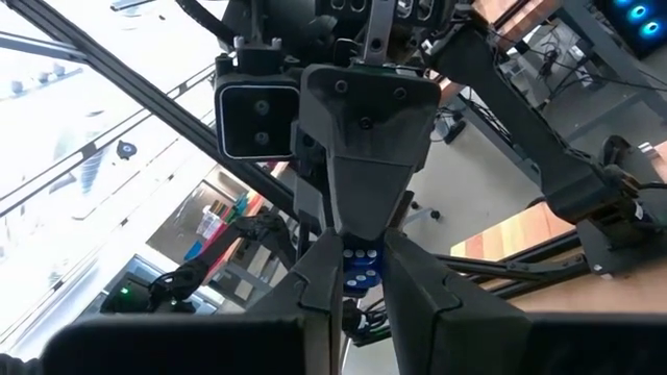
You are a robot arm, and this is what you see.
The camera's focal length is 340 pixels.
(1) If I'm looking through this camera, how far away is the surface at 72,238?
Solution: 3.594 m
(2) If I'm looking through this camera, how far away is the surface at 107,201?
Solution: 3.833 m
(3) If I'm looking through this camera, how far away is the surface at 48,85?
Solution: 3.113 m
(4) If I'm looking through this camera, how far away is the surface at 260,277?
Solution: 3.460 m
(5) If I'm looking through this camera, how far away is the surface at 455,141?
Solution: 3.183 m
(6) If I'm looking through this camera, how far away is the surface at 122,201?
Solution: 3.968 m
